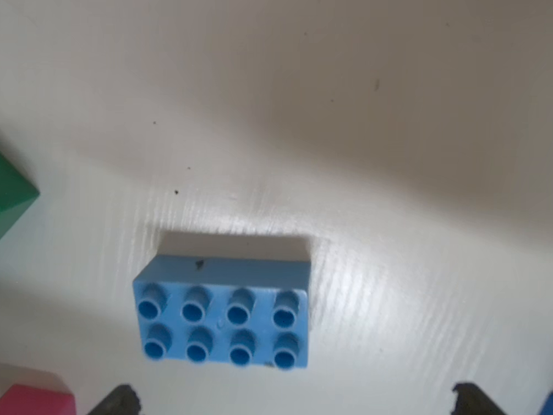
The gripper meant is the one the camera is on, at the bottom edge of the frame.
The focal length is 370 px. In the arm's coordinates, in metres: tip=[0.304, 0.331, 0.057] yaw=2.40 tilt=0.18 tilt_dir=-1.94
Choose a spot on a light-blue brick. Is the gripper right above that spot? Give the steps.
Light-blue brick: at (222, 319)
Where the gripper would land: (296, 324)
Gap right in the image ≈ -0.027 m
Gap up in the image ≈ 0.000 m
Image right, in the arm's axes = (cos(yaw), sin(yaw)) = (cos(2.40), sin(2.40)) = (-0.737, 0.675)
Image up, in the arm's axes = (-sin(yaw), cos(yaw)) = (-0.675, -0.737)
Move = gap right × image right + gap up × image up = -0.027 × (-0.737, 0.675) + 0.000 × (-0.675, -0.737) = (0.020, -0.018) m
Target = tip + move = (0.304, 0.331) + (0.020, -0.018) = (0.324, 0.313) m
Distance to move = √(0.020² + (-0.018)²) = 0.027 m
Lined up (within 0.02 m)? 0.027 ≥ 0.02, so no
